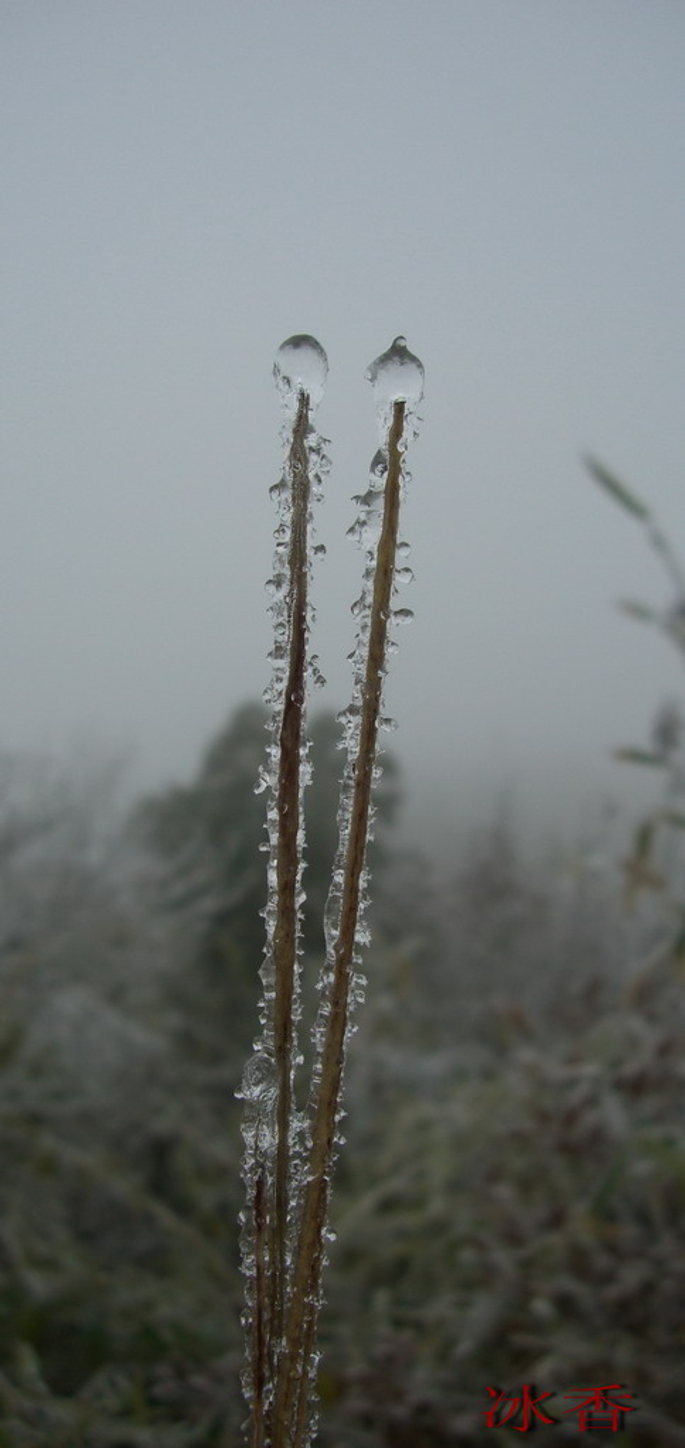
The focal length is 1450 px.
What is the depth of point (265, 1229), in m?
0.112
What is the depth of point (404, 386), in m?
0.113
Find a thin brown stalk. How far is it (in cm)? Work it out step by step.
Position in the image: (292, 856)
Opposite edges: (269, 1355), (306, 393)
Size in pixels = √((306 - 269)² + (1355 - 393)²) = 963 px
True size ≈ 7.5 cm
Distance from the camera = focal length × true size / size in pixels = 1450 × 7.5 / 963 = 11.3 cm
